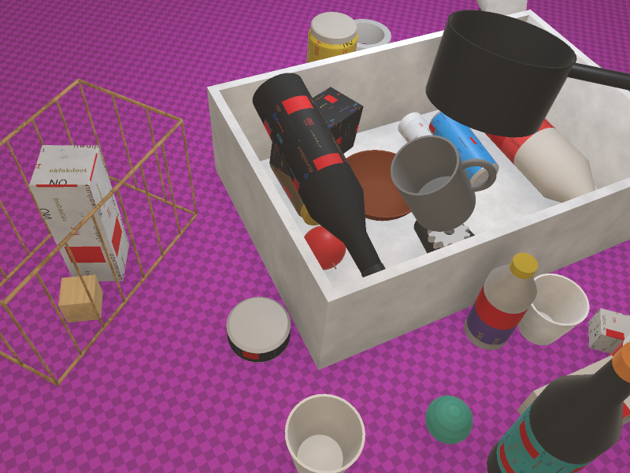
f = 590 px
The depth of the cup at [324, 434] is 722 mm.
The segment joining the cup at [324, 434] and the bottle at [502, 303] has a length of 272 mm.
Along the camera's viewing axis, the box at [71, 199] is 705 mm out.
